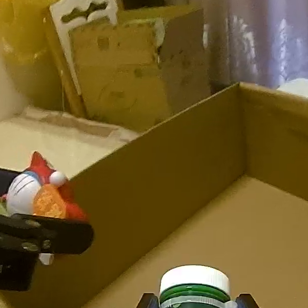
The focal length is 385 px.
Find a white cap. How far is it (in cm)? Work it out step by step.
Pixel: (194, 276)
Opposite edges: (161, 278), (228, 280)
Size in the image = sqrt((228 - 161)^2 + (280 - 278)^2) = 67 px
Actual size: about 2.6 cm
Distance from the camera = focal length * actual size / size in the image = 385 * 2.6 / 67 = 14.9 cm
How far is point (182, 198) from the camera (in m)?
0.418
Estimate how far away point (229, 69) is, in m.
1.785
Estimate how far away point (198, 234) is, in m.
0.419
